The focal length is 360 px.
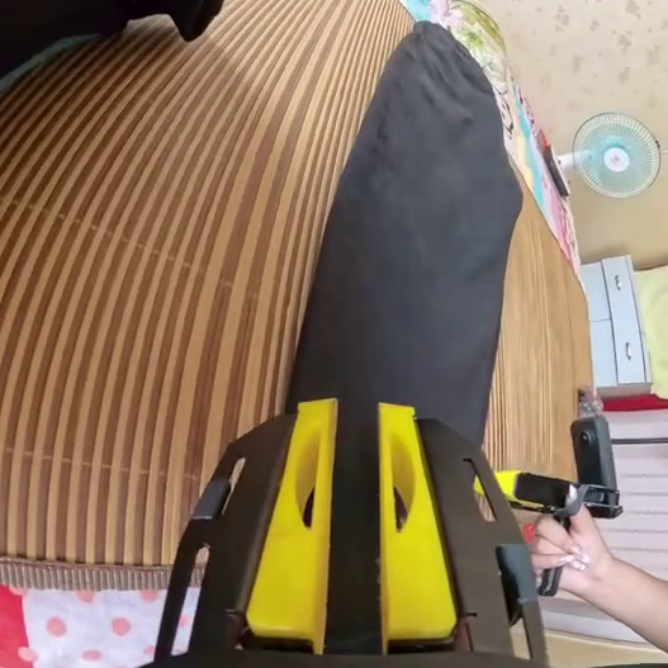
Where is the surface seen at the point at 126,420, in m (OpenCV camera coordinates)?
(-0.118, 0.043, 0.179)

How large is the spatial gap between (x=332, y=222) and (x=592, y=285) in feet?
9.805

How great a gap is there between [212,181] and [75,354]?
0.159 metres

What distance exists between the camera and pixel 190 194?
243 mm

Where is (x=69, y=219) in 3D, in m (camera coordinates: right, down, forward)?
(-0.157, -0.076, 0.180)

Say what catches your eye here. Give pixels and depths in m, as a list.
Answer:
- striped bamboo mat (65, 274): 0.173 m
- black pants (413, 212): 0.439 m
- fan (615, 156): 1.238 m

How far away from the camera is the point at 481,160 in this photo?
64.7cm

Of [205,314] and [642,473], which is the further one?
[642,473]

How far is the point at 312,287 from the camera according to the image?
0.989ft

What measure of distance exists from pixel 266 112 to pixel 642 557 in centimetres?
350.0

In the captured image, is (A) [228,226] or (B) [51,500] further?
(A) [228,226]

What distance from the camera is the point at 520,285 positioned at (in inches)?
29.18

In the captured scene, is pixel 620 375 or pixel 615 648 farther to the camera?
pixel 620 375

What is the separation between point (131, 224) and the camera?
20.8 centimetres

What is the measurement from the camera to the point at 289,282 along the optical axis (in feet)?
0.949

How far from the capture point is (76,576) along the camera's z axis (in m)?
0.130

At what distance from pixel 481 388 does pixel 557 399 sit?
54.7cm

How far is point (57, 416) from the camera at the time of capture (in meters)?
0.153
